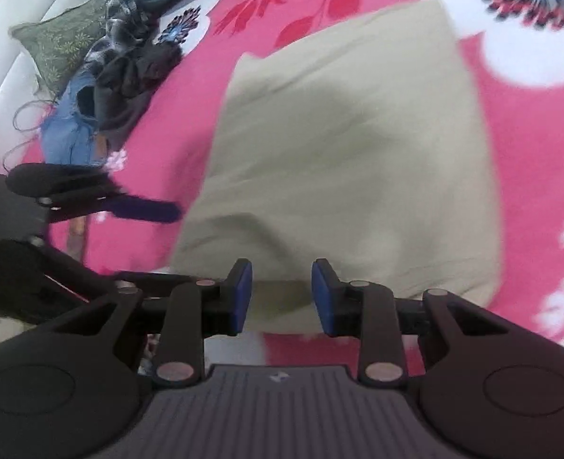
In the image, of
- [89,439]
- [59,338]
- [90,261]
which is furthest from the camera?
[90,261]

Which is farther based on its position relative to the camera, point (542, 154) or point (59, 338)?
point (542, 154)

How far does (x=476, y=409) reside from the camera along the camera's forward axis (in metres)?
0.047

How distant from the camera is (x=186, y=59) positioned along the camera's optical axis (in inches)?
19.63

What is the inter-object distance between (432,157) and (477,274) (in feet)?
0.265

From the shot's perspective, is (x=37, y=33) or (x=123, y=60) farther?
(x=37, y=33)

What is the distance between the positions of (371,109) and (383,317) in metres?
0.203

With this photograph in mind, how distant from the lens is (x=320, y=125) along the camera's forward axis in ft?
0.879

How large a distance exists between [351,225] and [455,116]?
10.4 cm

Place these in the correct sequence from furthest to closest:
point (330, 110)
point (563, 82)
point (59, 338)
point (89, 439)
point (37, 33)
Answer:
point (37, 33), point (330, 110), point (563, 82), point (59, 338), point (89, 439)

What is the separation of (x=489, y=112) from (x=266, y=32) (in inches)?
11.90

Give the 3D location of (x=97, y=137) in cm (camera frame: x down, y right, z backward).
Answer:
(-14.9, -31.2, -52.6)

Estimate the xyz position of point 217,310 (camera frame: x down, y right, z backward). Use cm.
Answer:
(2.2, -1.7, -9.2)

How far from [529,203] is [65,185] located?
0.326 metres

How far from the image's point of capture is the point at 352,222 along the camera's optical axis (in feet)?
0.757

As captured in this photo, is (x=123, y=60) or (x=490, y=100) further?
(x=123, y=60)

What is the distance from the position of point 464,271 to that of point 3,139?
3.892 ft

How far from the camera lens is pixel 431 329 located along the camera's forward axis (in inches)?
3.12

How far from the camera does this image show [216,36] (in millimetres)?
474

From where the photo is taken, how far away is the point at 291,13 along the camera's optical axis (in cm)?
38.8

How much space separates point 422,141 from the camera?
0.221 meters

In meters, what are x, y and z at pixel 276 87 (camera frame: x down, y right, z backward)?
(-0.129, -0.005, -0.307)

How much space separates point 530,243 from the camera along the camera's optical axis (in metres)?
0.184
